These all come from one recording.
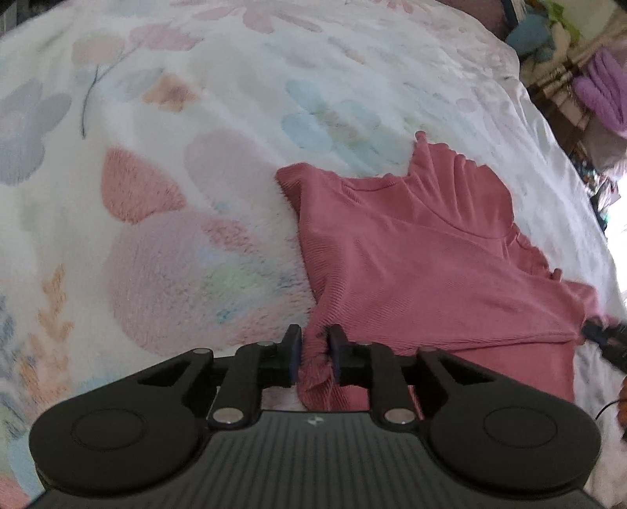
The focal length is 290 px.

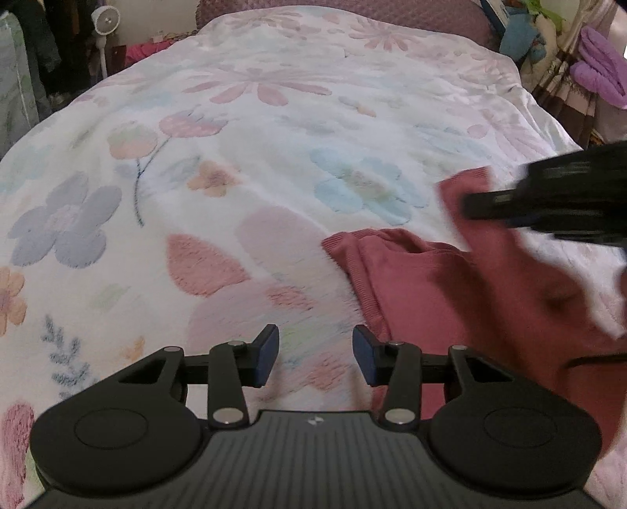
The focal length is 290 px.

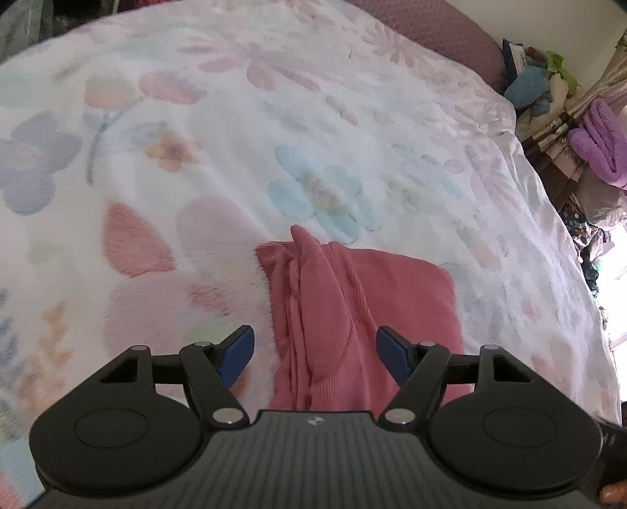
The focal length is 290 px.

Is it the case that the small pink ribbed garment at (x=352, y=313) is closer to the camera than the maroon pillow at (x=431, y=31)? Yes
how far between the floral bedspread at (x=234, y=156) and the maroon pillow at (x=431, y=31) 168.8 centimeters
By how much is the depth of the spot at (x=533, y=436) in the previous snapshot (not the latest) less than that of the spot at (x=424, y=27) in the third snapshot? 115.4 centimeters
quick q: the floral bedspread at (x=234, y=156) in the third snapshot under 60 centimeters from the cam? Yes
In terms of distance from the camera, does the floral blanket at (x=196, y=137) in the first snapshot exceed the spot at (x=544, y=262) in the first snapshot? No
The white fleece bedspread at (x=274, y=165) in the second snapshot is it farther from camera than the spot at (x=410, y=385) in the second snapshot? Yes
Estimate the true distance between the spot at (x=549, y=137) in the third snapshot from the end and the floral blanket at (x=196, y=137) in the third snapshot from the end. 121.9 centimeters
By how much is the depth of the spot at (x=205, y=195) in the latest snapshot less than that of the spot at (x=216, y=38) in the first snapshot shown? 5.3 centimeters
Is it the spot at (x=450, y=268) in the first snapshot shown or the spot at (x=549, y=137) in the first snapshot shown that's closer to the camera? The spot at (x=450, y=268) in the first snapshot shown
